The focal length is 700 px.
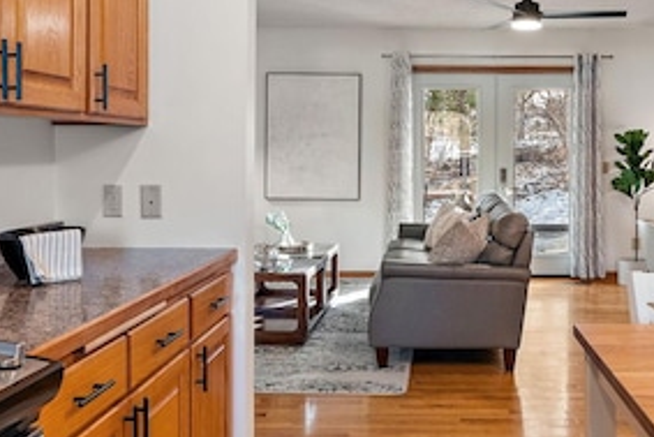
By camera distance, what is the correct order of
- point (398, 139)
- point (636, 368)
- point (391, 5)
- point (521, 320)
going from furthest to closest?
point (398, 139) > point (391, 5) > point (521, 320) > point (636, 368)

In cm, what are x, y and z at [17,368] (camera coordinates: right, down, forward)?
(-49, 24, 126)

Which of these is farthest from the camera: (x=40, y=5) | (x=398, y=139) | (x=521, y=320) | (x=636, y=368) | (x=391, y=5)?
(x=398, y=139)

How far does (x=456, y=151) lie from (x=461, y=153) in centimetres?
5

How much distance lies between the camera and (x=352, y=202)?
271 inches

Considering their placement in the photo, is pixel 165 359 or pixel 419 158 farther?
pixel 419 158

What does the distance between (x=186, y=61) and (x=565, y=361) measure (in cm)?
280

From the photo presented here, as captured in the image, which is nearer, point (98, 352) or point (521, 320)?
point (98, 352)

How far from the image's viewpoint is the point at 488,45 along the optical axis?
6.51 metres

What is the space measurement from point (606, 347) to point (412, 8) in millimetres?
4634

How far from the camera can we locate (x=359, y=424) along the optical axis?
131 inches

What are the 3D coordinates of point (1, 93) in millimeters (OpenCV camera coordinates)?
(-761, -306, 1795)

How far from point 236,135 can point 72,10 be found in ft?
2.33

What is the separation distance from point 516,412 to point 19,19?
2.67 meters

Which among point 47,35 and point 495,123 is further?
point 495,123

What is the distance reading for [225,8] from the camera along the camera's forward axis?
256 cm

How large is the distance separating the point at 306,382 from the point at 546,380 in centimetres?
129

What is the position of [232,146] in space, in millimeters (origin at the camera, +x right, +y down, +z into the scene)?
(-326, -266, 2606)

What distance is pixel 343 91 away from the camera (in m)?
6.78

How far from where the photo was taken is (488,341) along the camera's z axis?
3.92m

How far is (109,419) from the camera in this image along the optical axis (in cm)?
166

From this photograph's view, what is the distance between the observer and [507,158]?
264 inches

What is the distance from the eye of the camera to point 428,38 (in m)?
6.63
